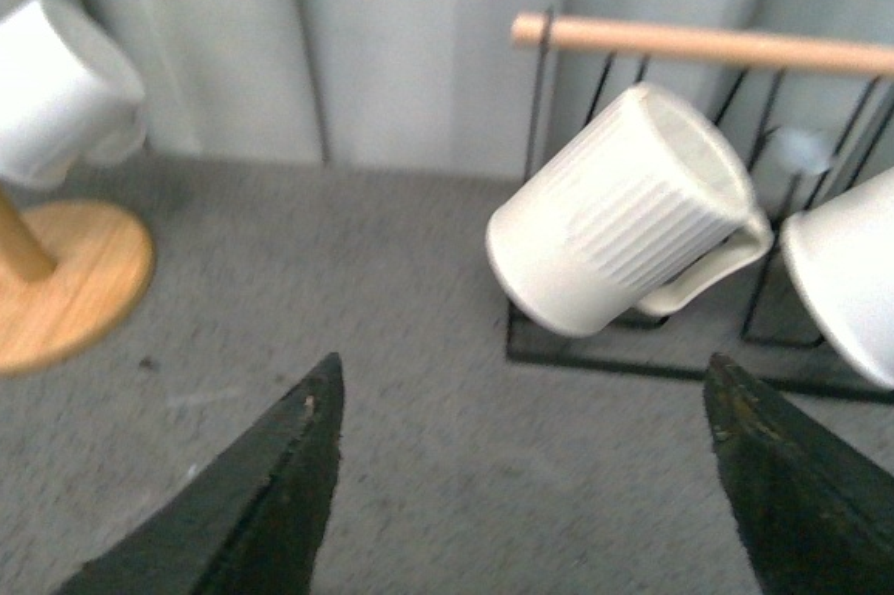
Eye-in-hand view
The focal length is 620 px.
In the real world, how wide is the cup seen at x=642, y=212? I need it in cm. Something like 11.7 centimetres.
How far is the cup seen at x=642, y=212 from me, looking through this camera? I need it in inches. Somewhere near 9.5 inches.
